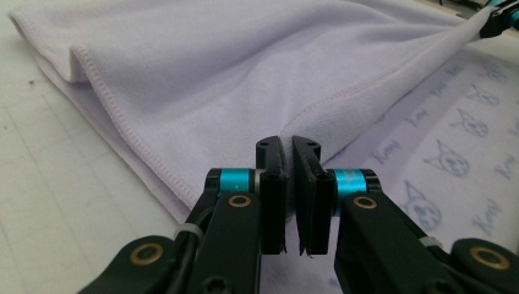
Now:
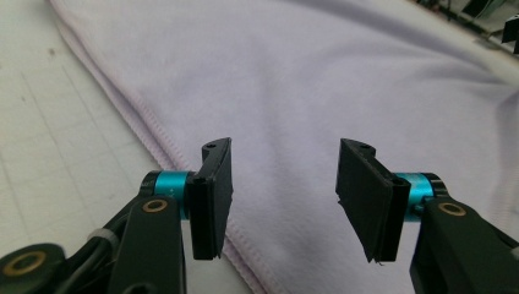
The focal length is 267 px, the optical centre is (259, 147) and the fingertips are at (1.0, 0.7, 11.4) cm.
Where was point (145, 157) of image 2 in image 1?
[119, 165]
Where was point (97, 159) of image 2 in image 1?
[74, 172]
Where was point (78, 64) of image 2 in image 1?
[56, 90]
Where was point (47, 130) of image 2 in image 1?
[27, 152]
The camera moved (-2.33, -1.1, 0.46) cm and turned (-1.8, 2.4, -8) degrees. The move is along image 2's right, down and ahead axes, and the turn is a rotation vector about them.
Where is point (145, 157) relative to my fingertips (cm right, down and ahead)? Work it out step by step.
Same point in image 1: (119, 165)
Lens distortion: small
Without the rotation = (119, 165) rotated by (1.8, -2.4, 8) degrees = (104, 136)
Shift in x = 104 - 145 = -41 px
Pixels from centre = 104 - 259 = -155 px
Depth = (focal length * move right - pixels from centre * move ahead) / shift = (267 * (-2.33) - (-155) * 0.46) / (-41) = (-622.11 - (-71.3)) / (-41) = -550.81 / (-41) = 13.4 cm
Right of the camera = (x - centre x) * depth / focal length = (145 - 259) * 13.4 / 267 = -5.7 cm
Down from the camera = (y - centre y) * depth / focal length = (157 - 147) * 13.4 / 267 = 0.5 cm
Offset = (right, down, depth) - fingertips = (-5.7, 0.5, 13.4) - (1.0, 0.7, 11.4) = (-6.7, -0.2, 2.0) cm
Between the fingers? no
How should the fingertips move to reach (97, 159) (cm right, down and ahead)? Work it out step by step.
Same point in image 1: (74, 172)
Lens distortion: small
Without the rotation = (74, 172) rotated by (1.8, -2.4, 8) degrees = (56, 137)
Shift in x = 56 - 97 = -41 px
Pixels from centre = 56 - 259 = -203 px
Depth = (focal length * move right - pixels from centre * move ahead) / shift = (267 * (-2.33) - (-203) * 0.46) / (-41) = (-622.11 - (-93.38)) / (-41) = -528.73 / (-41) = 12.9 cm
Right of the camera = (x - centre x) * depth / focal length = (97 - 259) * 12.9 / 267 = -7.8 cm
Down from the camera = (y - centre y) * depth / focal length = (159 - 147) * 12.9 / 267 = 0.6 cm
Offset = (right, down, depth) - fingertips = (-7.8, 0.6, 12.9) - (1.0, 0.7, 11.4) = (-8.8, -0.1, 1.5) cm
Between the fingers? no
